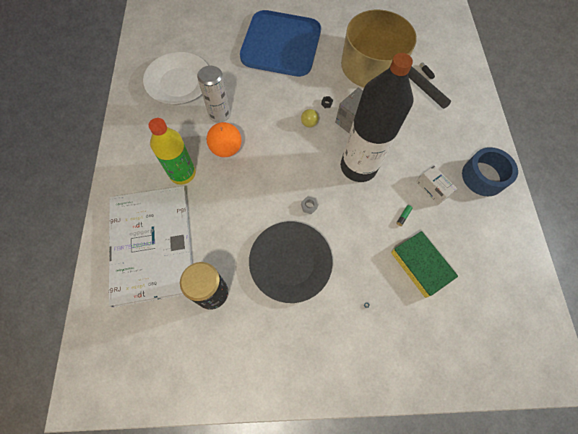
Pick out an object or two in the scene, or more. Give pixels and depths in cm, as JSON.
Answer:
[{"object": "plate", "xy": [290, 262], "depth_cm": 71.9}, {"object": "box", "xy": [436, 184], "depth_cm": 75.1}, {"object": "ball", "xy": [309, 118], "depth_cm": 81.3}]

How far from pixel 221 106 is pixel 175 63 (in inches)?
8.96

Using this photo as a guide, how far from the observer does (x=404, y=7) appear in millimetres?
1014

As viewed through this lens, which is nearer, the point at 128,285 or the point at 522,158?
the point at 128,285

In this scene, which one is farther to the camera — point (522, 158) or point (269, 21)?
point (522, 158)

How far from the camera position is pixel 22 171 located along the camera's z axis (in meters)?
1.593

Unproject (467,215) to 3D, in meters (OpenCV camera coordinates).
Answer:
(0.397, -0.002, 0.772)

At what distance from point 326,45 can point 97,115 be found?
1.295 metres

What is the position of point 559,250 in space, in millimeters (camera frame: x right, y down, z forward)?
(1178, 146, 1516)

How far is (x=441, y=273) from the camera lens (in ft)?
2.268

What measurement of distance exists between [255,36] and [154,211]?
563 mm

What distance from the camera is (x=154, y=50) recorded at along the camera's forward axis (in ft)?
3.044

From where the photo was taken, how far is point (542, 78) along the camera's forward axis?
1879 millimetres

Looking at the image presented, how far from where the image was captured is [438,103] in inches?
29.46

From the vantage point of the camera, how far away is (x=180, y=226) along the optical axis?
2.375 feet

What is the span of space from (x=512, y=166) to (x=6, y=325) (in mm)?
1764

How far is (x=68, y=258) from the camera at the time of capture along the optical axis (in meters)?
1.447

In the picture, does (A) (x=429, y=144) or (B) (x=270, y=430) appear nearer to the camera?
(A) (x=429, y=144)
